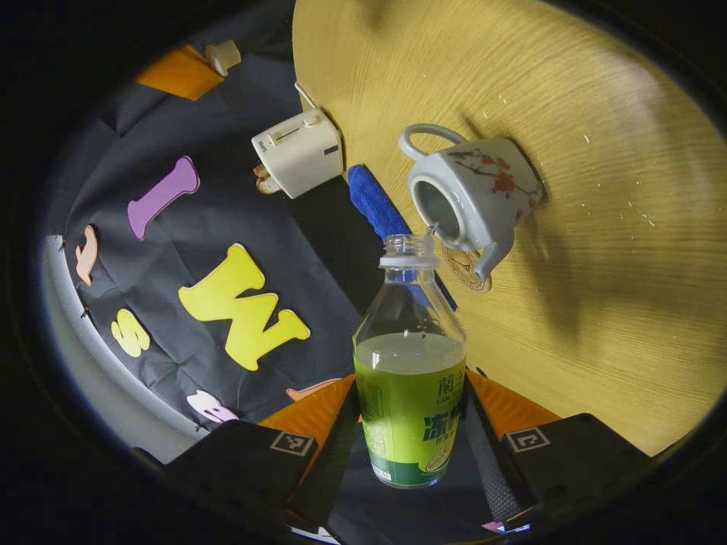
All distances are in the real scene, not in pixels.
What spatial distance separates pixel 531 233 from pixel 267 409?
2.965 ft

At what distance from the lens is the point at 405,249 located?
0.093 meters

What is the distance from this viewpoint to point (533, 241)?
0.514 ft

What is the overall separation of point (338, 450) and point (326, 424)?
0.013 meters

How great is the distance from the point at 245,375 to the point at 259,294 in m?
0.317

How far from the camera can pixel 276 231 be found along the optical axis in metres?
0.547

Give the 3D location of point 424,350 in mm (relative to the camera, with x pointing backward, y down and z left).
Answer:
(-85, 34, -22)

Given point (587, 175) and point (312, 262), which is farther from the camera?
point (312, 262)

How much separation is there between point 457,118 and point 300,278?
50.7 cm

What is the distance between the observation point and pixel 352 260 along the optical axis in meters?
0.580

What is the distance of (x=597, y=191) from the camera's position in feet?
0.246

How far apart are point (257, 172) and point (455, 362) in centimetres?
55.8

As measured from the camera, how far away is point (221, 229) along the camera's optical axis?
0.528 meters

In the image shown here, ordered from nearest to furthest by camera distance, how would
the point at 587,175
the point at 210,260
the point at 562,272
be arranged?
the point at 587,175
the point at 562,272
the point at 210,260

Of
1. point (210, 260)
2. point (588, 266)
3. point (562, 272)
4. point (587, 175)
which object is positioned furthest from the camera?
point (210, 260)

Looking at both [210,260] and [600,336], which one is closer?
[600,336]

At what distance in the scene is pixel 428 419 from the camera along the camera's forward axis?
0.270 feet

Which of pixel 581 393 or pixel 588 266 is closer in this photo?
pixel 588 266

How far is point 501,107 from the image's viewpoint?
0.098 metres

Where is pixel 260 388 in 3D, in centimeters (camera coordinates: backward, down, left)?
(-63.9, 41.2, 34.8)

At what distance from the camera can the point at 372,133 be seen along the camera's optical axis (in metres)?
0.311

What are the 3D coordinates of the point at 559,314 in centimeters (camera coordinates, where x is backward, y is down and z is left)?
(-16.6, 4.6, -18.1)

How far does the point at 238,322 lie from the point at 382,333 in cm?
61.0
